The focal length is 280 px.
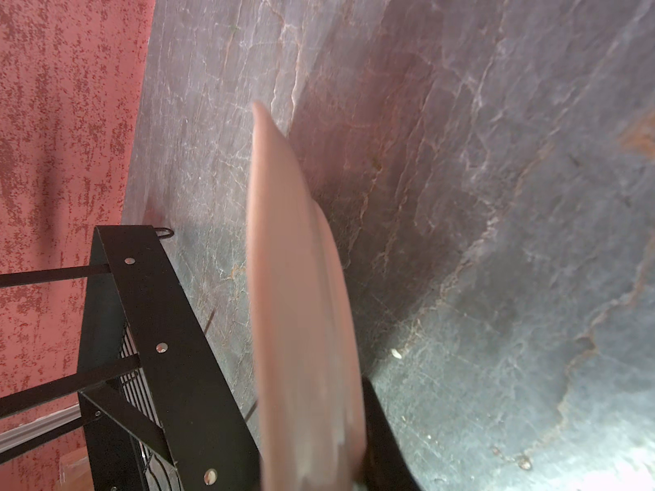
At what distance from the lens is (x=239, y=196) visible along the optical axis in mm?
237

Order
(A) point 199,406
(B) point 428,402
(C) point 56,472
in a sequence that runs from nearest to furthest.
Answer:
(B) point 428,402 < (A) point 199,406 < (C) point 56,472

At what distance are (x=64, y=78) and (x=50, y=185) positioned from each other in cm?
14.7

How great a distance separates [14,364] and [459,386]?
2.654 ft

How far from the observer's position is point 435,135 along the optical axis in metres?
0.129

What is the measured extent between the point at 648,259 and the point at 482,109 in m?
0.075

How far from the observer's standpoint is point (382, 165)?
148mm

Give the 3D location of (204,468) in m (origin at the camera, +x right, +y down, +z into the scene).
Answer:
(-0.079, 0.135, 0.183)

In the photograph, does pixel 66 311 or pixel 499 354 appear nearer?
pixel 499 354

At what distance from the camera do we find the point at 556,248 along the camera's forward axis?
0.339 ft

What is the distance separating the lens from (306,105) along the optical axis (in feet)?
0.591

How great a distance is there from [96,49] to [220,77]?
22.9cm

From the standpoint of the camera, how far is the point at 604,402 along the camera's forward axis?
3.86 inches

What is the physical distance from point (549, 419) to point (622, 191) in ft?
0.276

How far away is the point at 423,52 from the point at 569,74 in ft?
0.197

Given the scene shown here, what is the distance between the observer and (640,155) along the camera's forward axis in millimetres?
87

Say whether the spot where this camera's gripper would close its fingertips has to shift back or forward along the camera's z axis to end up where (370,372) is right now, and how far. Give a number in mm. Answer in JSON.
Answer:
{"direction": "forward", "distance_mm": 66}

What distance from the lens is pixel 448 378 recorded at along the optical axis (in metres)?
0.132

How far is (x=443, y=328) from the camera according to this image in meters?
0.132

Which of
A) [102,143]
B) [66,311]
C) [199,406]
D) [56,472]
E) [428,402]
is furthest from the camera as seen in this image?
[56,472]

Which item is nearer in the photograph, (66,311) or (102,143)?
(102,143)

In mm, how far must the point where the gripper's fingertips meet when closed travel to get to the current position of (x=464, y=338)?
70

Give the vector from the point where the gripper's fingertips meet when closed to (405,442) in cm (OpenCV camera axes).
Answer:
(4.1, 5.0, 5.4)

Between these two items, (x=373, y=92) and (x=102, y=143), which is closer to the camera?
(x=373, y=92)

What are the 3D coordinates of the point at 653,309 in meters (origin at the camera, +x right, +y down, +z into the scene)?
(0.107, 0.019, 0.089)

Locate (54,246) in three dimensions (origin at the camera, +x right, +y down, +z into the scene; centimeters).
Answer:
(-44.5, 0.2, 45.8)

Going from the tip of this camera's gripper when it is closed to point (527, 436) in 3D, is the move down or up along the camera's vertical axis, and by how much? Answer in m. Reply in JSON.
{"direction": "down", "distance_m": 0.025}
